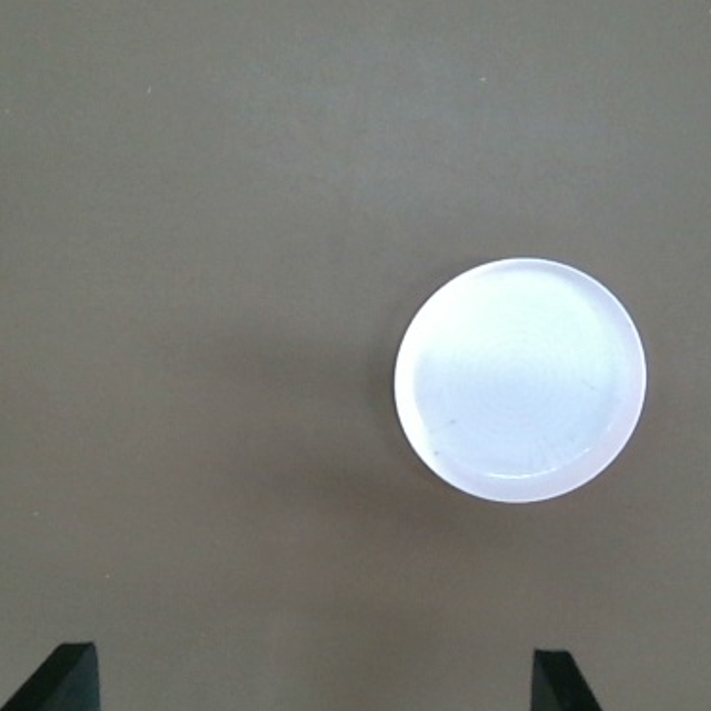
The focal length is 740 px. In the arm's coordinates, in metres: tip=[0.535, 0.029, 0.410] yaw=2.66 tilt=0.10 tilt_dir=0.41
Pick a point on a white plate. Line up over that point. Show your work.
White plate: at (521, 365)
Spot straight below the gripper: (386, 370)
Gap right in the picture ≈ 0.102 m
Gap up in the picture ≈ 0.005 m
Picture right, in the arm's axes = (cos(yaw), sin(yaw)) = (cos(2.66), sin(2.66)) = (-0.886, 0.463)
Picture up, in the arm's axes = (-sin(yaw), cos(yaw)) = (-0.463, -0.886)
Move = gap right × picture right + gap up × picture up = 0.102 × (-0.886, 0.463) + 0.005 × (-0.463, -0.886) = (-0.093, 0.043) m
Target = tip + move = (0.535, 0.029) + (-0.093, 0.043) = (0.442, 0.072) m
Length of the move = √((-0.093)² + 0.043²) = 0.102 m
Lined up before moving (within 0.02 m)? 0.102 ≥ 0.02, so no
